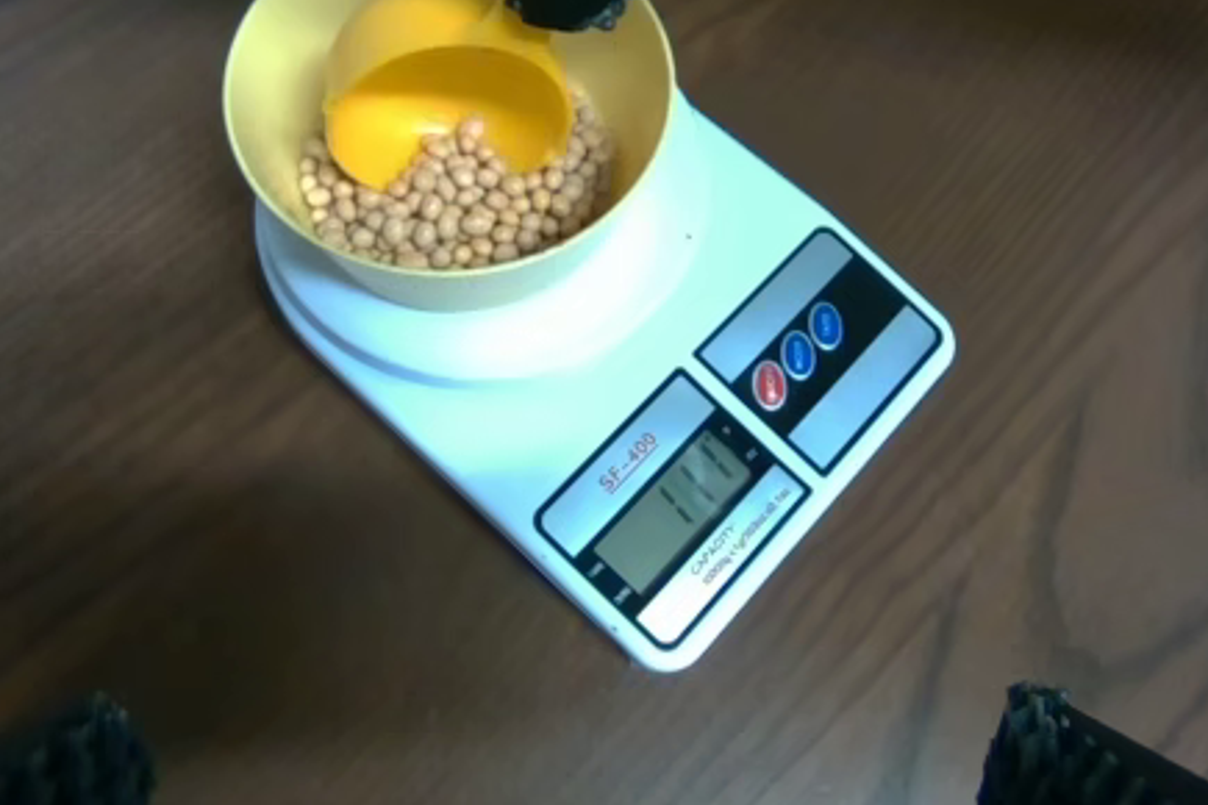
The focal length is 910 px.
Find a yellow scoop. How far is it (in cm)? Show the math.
Pixel: (440, 59)
Edges: (324, 92), (556, 66)
Size in pixels = √((556 - 324)² + (92 - 66)²) = 233 px
Physical size ≈ 6.2 cm
Depth = focal length · physical size / size in pixels = 910 · 6.2 / 233 = 24.2 cm
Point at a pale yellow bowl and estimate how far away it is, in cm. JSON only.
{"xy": [595, 62], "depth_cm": 27.0}
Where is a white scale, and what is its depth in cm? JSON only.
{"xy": [651, 409], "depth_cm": 27.4}
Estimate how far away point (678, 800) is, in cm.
25.2
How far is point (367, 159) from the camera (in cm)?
25.5
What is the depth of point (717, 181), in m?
0.303
